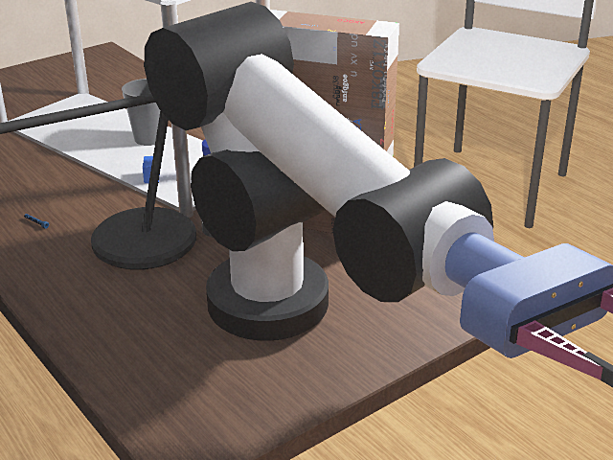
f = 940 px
Next: the spot at pixel (364, 307) or the spot at pixel (79, 101), which is closer to the camera? Use a full sentence. Between the spot at pixel (364, 307) and the spot at pixel (79, 101), the lens is nearest to the spot at pixel (364, 307).
Next: the spot at pixel (166, 180) or the spot at pixel (467, 346), which is closer to the camera? Use a full sentence. Between the spot at pixel (166, 180) and the spot at pixel (467, 346), the lens is nearest to the spot at pixel (467, 346).
Next: the spot at pixel (217, 257) or the spot at pixel (40, 113), which is closer to the camera? Use a full sentence. Between the spot at pixel (217, 257) and the spot at pixel (40, 113), the lens is nearest to the spot at pixel (217, 257).
